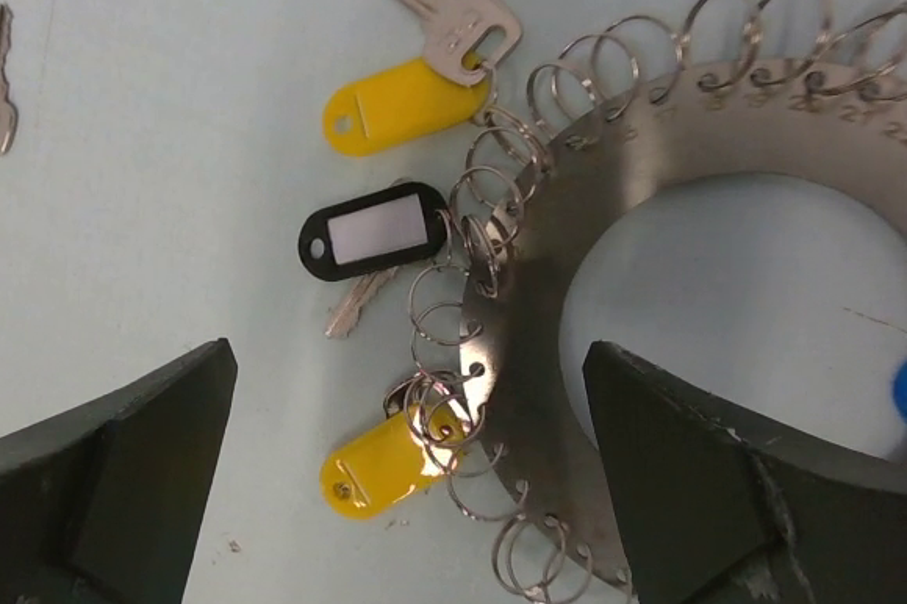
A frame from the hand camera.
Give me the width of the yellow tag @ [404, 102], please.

21 millimetres

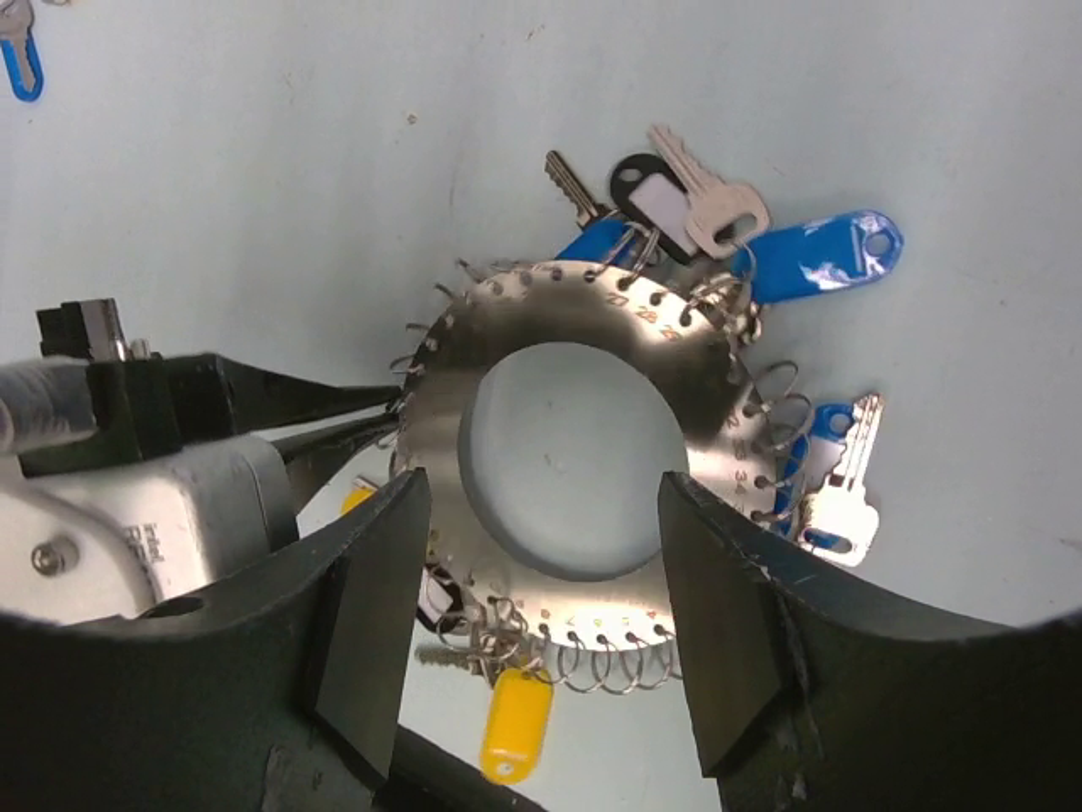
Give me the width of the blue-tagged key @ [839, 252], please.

22 millimetres

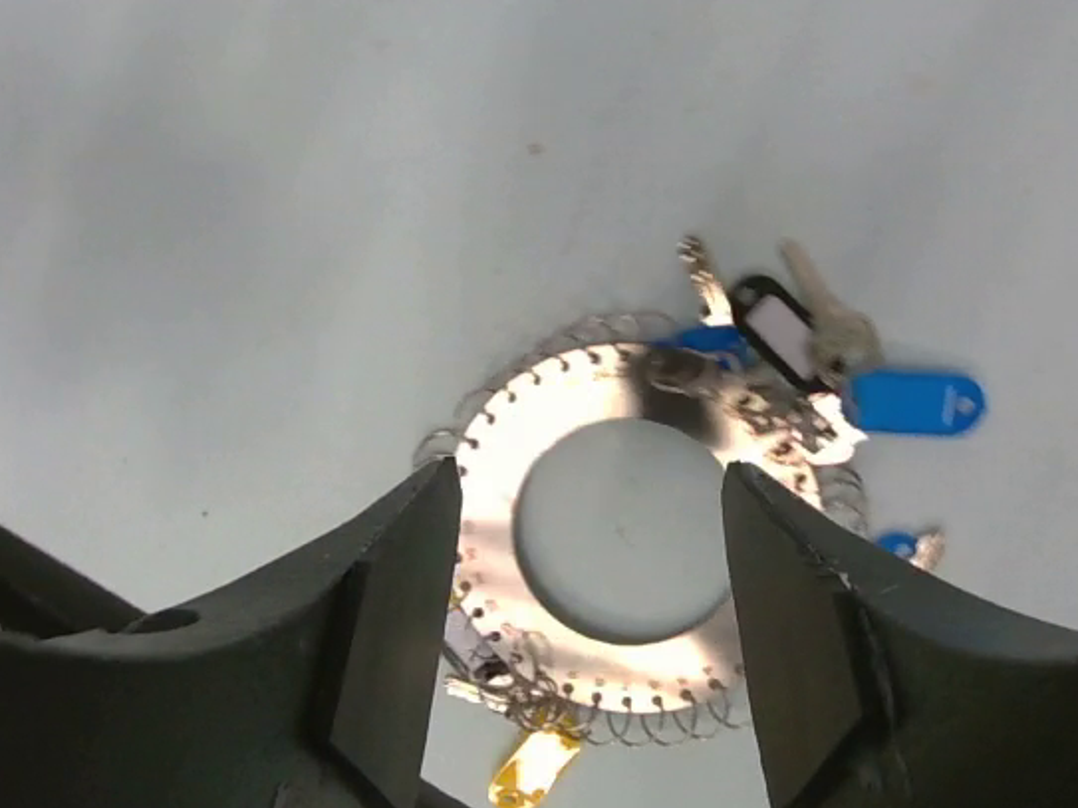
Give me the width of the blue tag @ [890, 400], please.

22 millimetres

